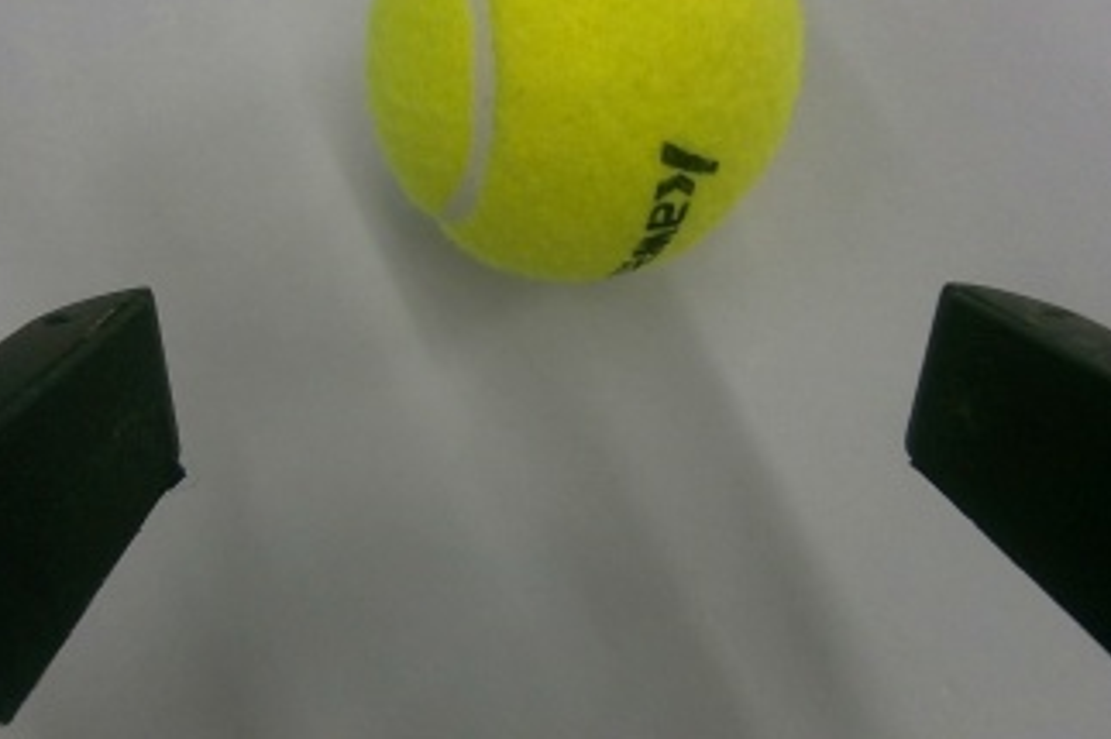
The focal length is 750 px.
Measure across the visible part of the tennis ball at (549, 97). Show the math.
Actual size ~ 6.2 cm
Edge pixels: (369, 97), (796, 97)
Apparent size = 796 - 369 = 427 px
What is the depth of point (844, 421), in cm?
14.4
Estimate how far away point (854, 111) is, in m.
0.153
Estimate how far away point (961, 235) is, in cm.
14.8
